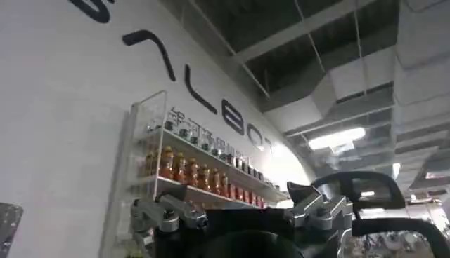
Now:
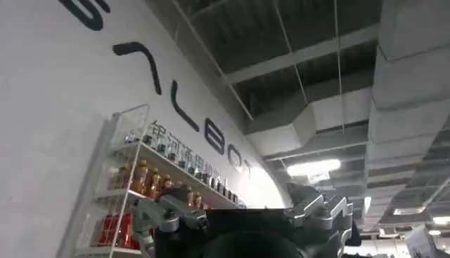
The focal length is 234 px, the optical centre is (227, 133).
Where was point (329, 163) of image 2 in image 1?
[353, 132]
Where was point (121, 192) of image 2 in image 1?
[151, 179]
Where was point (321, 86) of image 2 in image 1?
[339, 52]
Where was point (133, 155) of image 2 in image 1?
[158, 142]
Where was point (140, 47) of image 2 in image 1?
[149, 35]
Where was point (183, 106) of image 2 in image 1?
[198, 90]
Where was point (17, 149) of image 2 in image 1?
[50, 147]
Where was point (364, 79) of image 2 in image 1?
[386, 38]
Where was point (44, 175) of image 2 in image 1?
[78, 169]
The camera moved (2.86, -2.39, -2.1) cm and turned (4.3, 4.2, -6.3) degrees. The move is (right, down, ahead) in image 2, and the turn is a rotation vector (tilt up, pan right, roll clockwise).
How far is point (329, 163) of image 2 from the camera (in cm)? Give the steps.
Same point in image 1: (353, 132)
Lens distortion: small
Corrected for the turn = (353, 132) rotated by (-4.3, -4.2, 6.3) degrees = (331, 162)
Parallax in x = 331 − 329 = 2 px, too small to triangulate
Depth by eye ≈ 432.6 cm
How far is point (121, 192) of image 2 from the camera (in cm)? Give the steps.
Same point in image 1: (151, 179)
Lens distortion: small
Corrected for the turn = (151, 179) rotated by (-4.3, -4.2, 6.3) degrees = (124, 189)
Parallax in x = 124 − 121 = 3 px, too small to triangulate
Depth by eye ≈ 122.0 cm
